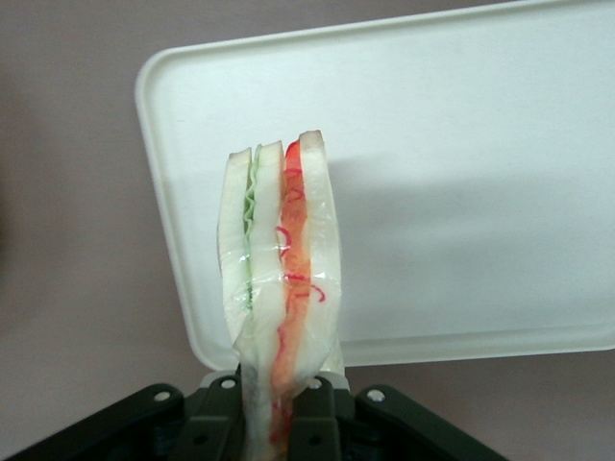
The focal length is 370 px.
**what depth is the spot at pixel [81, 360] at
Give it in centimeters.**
35.2 centimeters

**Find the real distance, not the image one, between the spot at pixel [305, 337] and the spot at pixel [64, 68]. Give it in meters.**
0.290 meters

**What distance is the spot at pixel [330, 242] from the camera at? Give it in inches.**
5.4 inches

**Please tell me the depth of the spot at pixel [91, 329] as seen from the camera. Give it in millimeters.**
342 millimeters

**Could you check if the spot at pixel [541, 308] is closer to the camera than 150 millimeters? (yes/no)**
No

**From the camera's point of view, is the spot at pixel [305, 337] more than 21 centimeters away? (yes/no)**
No

